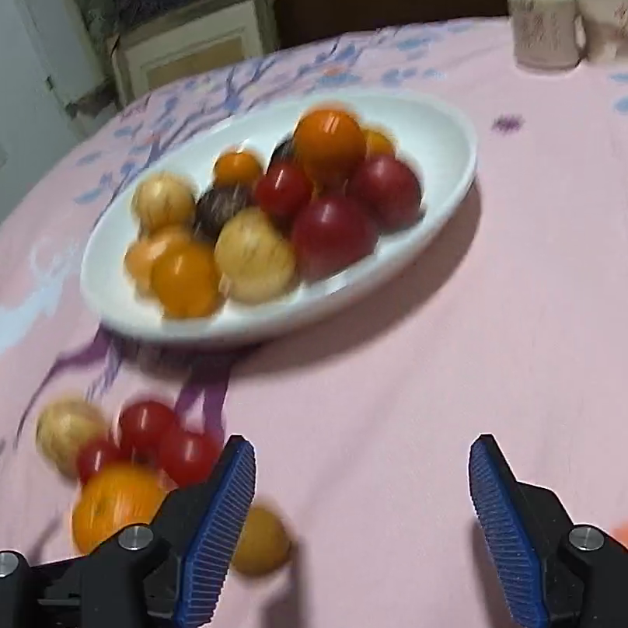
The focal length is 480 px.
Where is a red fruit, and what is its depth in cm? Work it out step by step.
Pixel: (332, 231)
Opposite edges: (295, 252), (368, 213)
Apparent size = √((368 - 295)² + (252 - 213)²) = 83 px
True size ≈ 3.8 cm
Depth = focal length · true size / apparent size = 480 · 3.8 / 83 = 22.0 cm
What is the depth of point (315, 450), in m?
0.19
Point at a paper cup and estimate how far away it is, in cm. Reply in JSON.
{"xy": [604, 0], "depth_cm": 32.5}
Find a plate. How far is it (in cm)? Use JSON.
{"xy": [436, 140], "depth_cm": 29.0}
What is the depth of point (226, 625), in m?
0.14
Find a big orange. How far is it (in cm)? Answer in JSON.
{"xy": [125, 494], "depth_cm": 15.0}
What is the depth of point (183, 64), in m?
1.29
